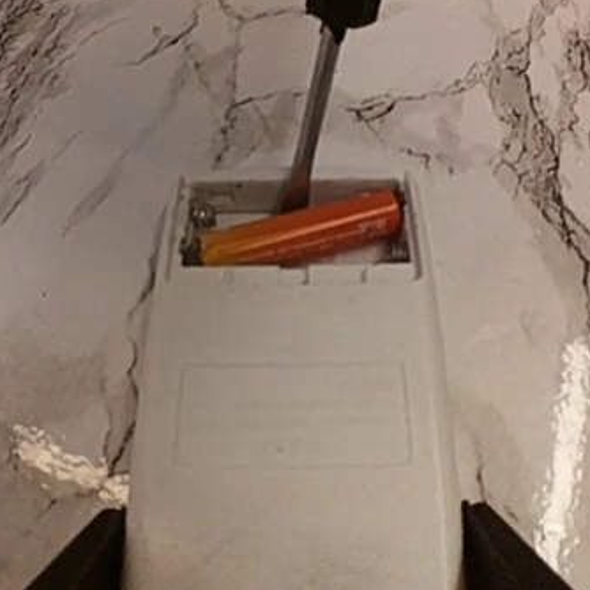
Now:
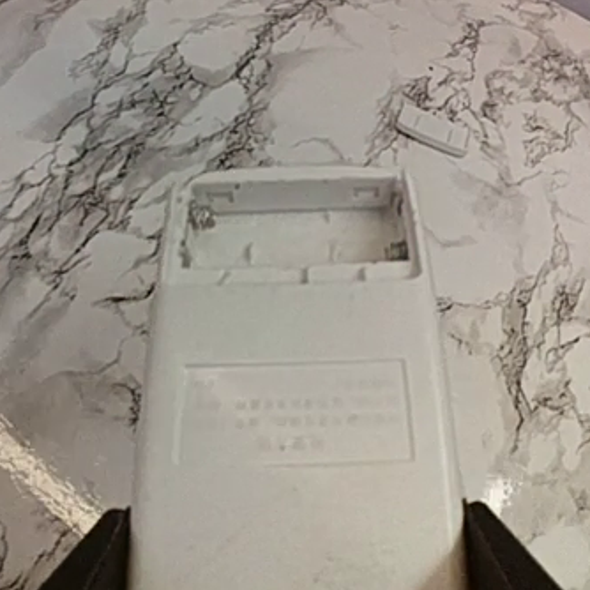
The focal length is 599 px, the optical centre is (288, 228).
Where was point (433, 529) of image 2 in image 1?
on the gripper
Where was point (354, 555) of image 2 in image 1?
moved
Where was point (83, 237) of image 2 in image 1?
out of view
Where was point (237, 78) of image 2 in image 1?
out of view
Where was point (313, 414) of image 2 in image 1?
moved
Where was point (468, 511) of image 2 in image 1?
on the gripper
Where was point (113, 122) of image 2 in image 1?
out of view
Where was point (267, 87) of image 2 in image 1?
out of view
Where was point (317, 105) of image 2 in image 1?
out of view
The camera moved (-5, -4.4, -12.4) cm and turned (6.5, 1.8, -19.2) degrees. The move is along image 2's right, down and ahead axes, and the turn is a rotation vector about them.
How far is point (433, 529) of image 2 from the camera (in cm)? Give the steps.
Match in image 1: it moves with the camera, so can't triangulate
Depth ≈ 8.0 cm
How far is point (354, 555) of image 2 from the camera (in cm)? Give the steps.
Match in image 1: it moved, so can't triangulate
Depth ≈ 7.8 cm
